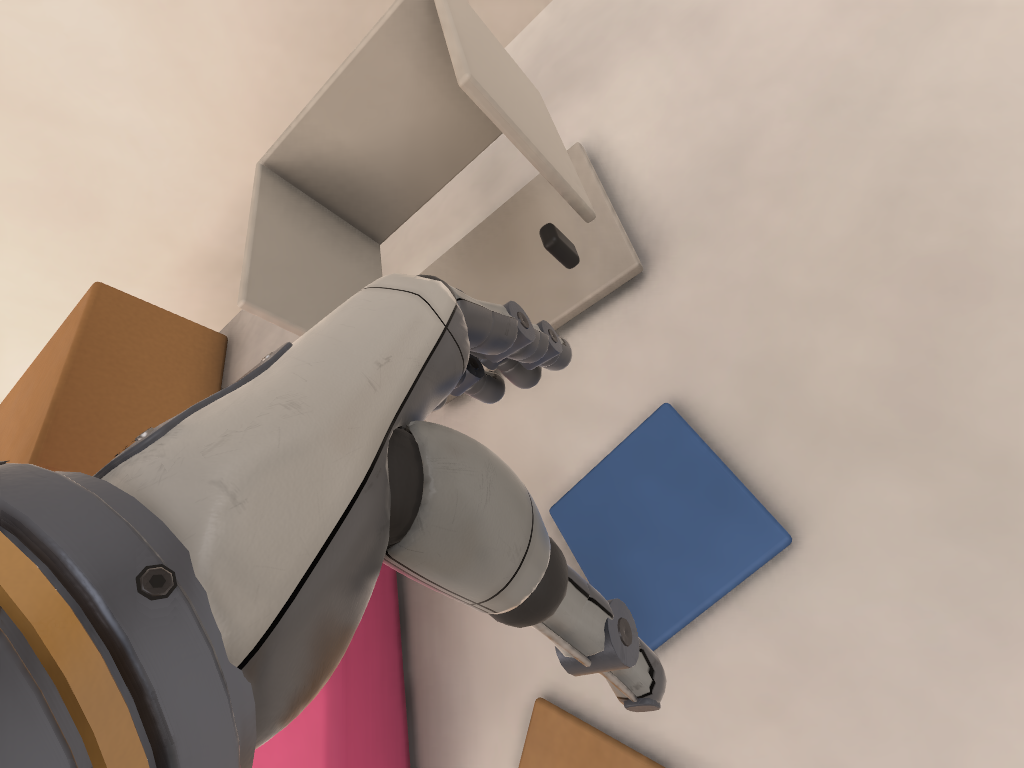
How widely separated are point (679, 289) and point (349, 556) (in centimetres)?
23.7

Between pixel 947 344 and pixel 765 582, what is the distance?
0.11 meters

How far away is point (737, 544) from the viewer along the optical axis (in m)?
0.21

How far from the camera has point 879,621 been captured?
18.1cm

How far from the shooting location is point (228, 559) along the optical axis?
0.07 metres

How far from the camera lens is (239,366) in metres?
0.60

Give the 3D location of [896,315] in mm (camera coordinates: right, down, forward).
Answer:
(148, -26, 211)

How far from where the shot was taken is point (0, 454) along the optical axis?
53.2cm

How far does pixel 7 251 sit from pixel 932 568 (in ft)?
3.67

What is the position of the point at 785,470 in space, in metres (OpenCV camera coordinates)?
(0.107, 0.034, 0.215)

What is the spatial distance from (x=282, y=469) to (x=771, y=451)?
0.20 meters

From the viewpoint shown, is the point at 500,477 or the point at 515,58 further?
the point at 515,58

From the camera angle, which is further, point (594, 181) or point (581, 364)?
point (594, 181)

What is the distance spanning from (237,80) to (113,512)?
80.3 cm

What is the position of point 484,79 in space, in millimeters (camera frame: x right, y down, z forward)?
(-10, -116, 209)

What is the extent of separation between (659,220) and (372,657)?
0.913ft

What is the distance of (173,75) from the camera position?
0.67 meters

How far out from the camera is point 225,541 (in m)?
0.07

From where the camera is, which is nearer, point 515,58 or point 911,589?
point 911,589

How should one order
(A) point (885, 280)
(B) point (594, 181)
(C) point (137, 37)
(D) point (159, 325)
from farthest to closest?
(C) point (137, 37), (D) point (159, 325), (B) point (594, 181), (A) point (885, 280)

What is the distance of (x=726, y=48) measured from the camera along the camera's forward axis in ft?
1.04

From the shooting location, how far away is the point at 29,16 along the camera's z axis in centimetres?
60.3

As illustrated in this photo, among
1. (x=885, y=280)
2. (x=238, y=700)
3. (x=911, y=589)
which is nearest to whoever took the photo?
(x=238, y=700)
